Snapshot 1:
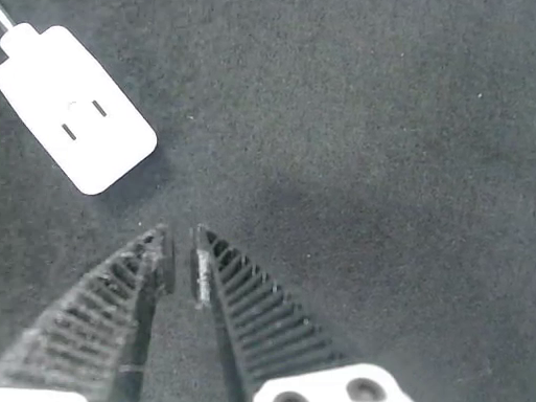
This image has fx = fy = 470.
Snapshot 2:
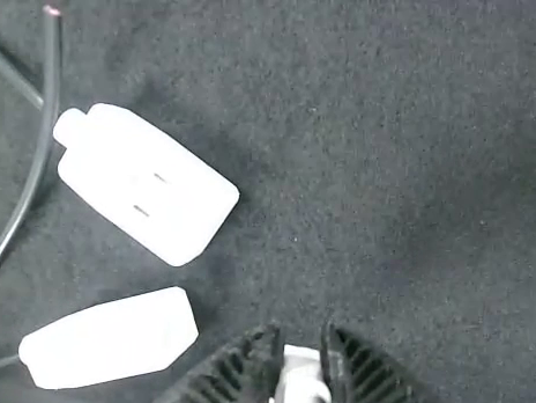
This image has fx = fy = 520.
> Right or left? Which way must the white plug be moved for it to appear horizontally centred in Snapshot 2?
Right.
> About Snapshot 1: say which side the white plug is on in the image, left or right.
Left.
